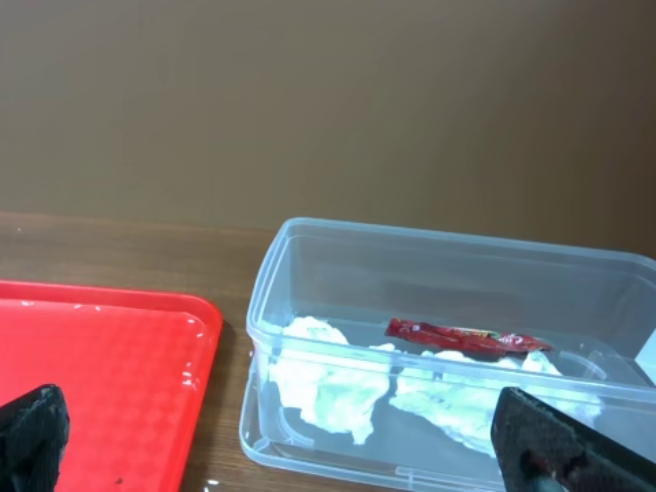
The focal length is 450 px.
Prompt: I need the distance from the fingertips to the red wrapper.
Response: about 33 centimeters

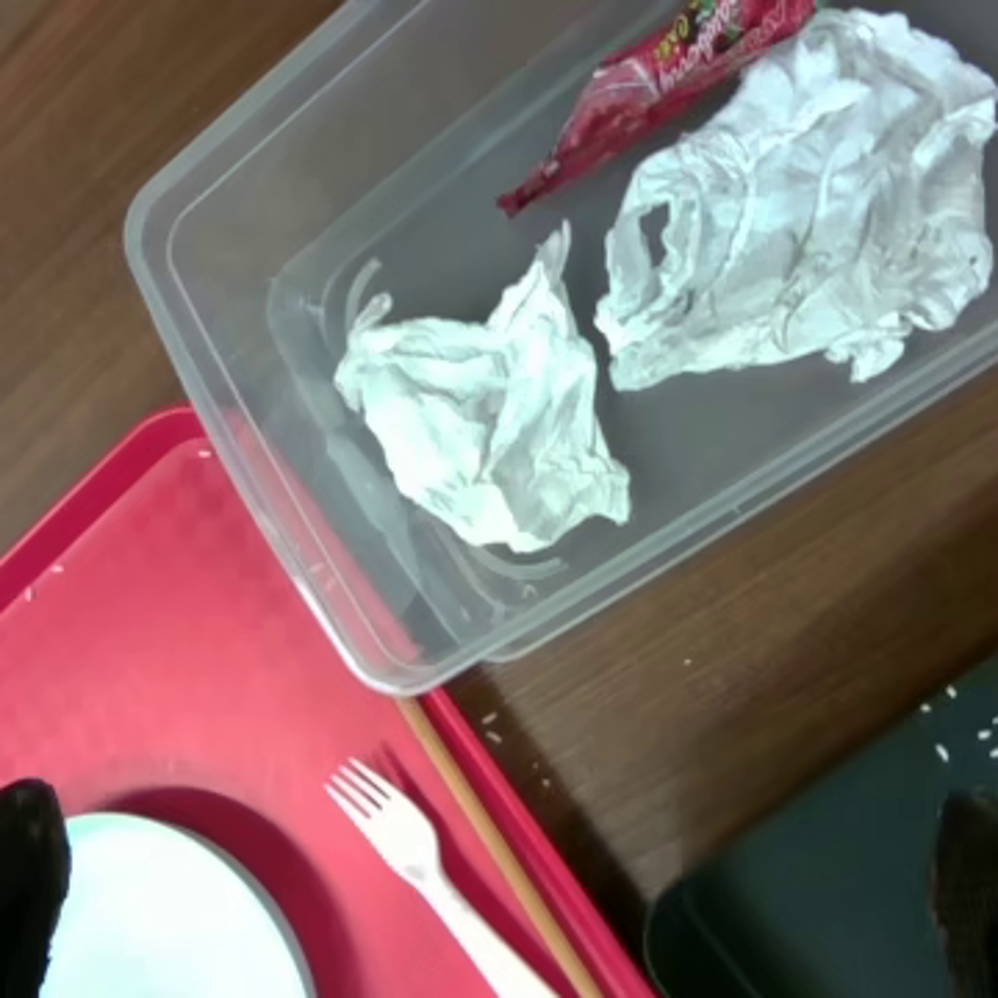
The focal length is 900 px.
Prompt: I need the distance from the fingertips to the fork.
Response: about 29 centimeters

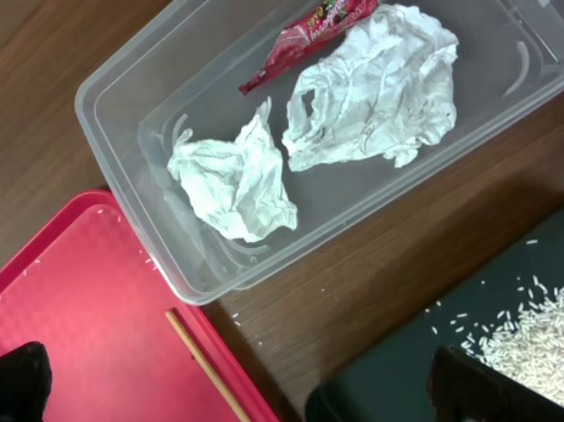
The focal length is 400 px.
Prompt: I need the distance from the fingertips to the red wrapper.
Response: about 29 centimeters

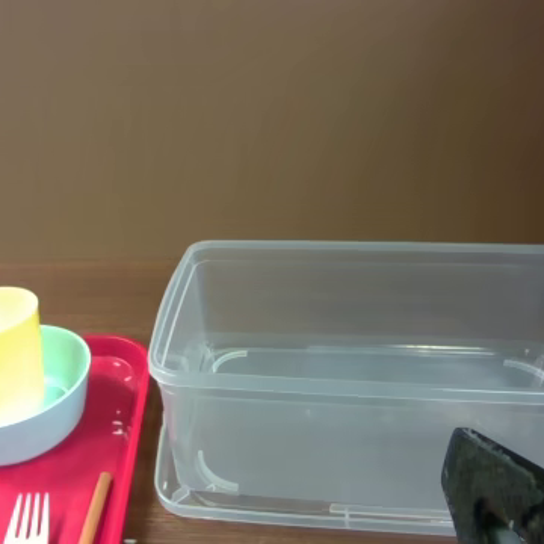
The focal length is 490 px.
Prompt: I need the distance from the fingertips to the fork.
Response: about 25 centimeters

